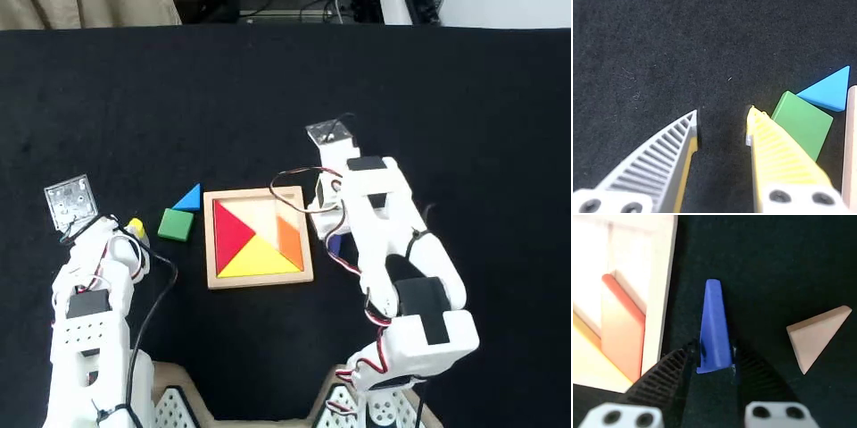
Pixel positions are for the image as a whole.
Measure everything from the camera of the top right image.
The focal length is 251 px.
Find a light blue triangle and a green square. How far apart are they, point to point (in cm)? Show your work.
Light blue triangle: pixel (827, 92), depth ≈ 17.2 cm
Green square: pixel (803, 123), depth ≈ 15.8 cm
Offset across the image ≈ 2.9 cm
Depth offset = 17.2 − 15.8 = 1.4 cm
Distance = √(offset across the image² + depth offset²) = √(2.9² + 1.4²) = 3.2 cm
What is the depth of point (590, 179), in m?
0.144
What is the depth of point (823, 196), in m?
0.076
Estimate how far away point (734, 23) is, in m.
0.188
